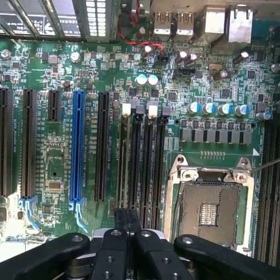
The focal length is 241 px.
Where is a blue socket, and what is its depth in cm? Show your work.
Pixel: (77, 147)
Opposite edges: (75, 202), (79, 91)
Size in pixels = sqrt((79 - 75)**2 + (202 - 91)**2) = 111 px
Real size ~ 9.0 cm
Distance = focal length * real size / size in pixels = 241 * 9.0 / 111 = 19.5 cm
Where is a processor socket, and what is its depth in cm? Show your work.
Pixel: (212, 210)
Opposite edges: (165, 203), (251, 206)
Size in pixels = sqrt((251 - 165)**2 + (206 - 203)**2) = 86 px
Real size ~ 7.6 cm
Distance = focal length * real size / size in pixels = 241 * 7.6 / 86 = 21.3 cm
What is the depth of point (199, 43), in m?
0.194
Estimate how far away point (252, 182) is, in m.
0.206
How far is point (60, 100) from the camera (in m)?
0.197
